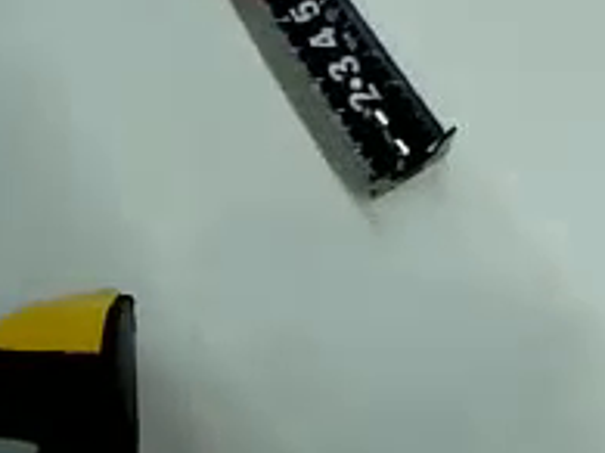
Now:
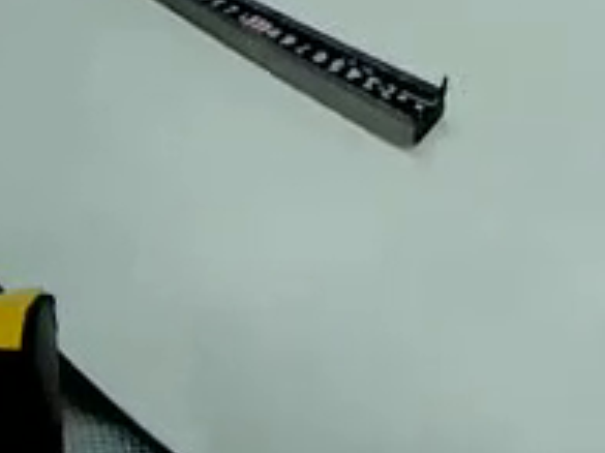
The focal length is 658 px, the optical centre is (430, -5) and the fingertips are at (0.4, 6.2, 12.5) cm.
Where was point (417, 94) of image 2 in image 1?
[403, 122]
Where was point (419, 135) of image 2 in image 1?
[383, 188]
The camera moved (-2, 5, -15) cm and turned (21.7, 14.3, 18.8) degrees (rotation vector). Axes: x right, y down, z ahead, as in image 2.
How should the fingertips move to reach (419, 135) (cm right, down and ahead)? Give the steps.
Same point in image 1: (383, 188)
Lens distortion: small
Without the rotation = (383, 188) rotated by (-21.7, -14.3, -18.8) degrees = (315, 561)
Shift in y = 561 - 135 = 426 px
Pixels from centre = 561 - (-5) = 566 px
Depth = (focal length · move down - pixels from centre · move ahead) / shift = (658 · 5 - 566 · (-15)) / 426 = (3290 - (-8490)) / 426 = 11780 / 426 = 27.7 cm
Right of the camera = (x - centre x) · depth / focal length = (419 - 430) · 27.7 / 658 = -0.5 cm
Down from the camera = (y - centre y) · depth / focal length = (135 - (-5)) · 27.7 / 658 = 5.9 cm
From the fingertips = (right, down, depth) - fingertips = (-0.5, 5.9, 27.7) - (0.4, 6.2, 12.5) = (-0.9, -0.3, 15.2) cm
Between the fingers? no
